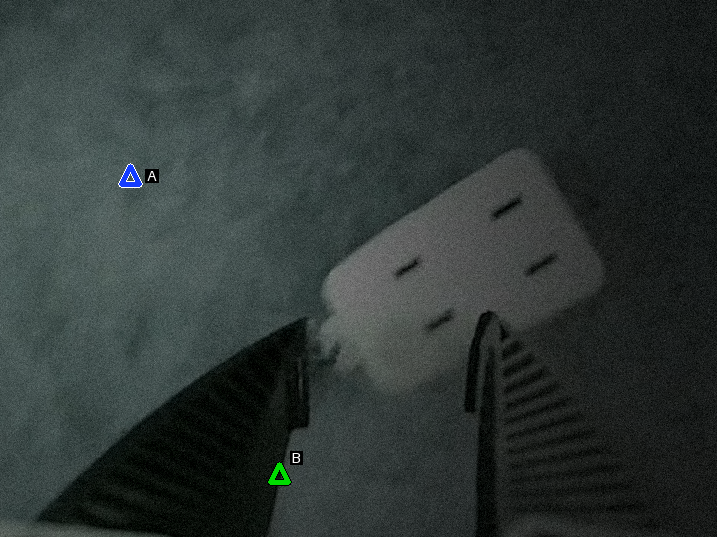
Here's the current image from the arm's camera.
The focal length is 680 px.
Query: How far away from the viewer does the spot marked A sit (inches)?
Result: The camera is 5.4 inches from the spot marked A.
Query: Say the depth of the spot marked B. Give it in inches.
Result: Maybe 4.7 inches.
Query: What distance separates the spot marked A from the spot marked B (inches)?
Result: About 2.6 inches, straight-line.
